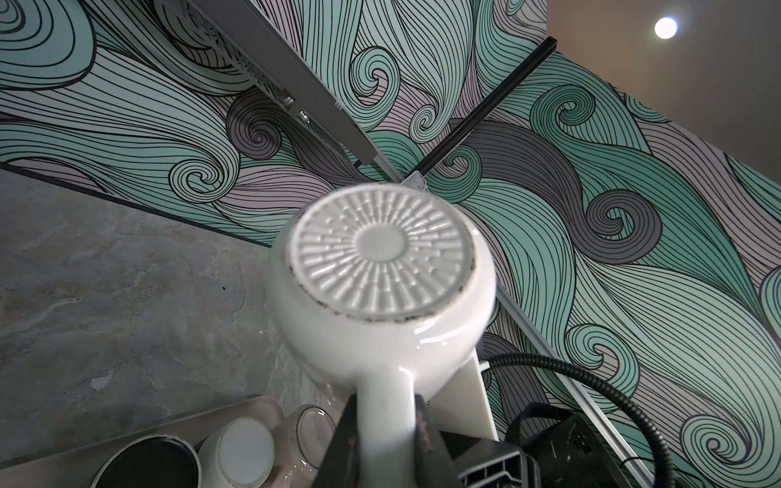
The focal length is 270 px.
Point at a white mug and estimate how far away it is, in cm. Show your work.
Location: (380, 288)
Edge pixels: (268, 282), (459, 367)
Apparent span = √((459 − 268)² + (367 − 282)²) = 209 px
Actual span ≈ 6.2 cm
Depth = focal length × actual span ÷ apparent span = 270 × 6.2 ÷ 209 = 8.0 cm
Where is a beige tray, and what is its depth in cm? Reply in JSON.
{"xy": [66, 470], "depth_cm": 25.8}
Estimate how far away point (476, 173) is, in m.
0.827
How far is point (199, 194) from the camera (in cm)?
60.2
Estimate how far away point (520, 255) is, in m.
0.727
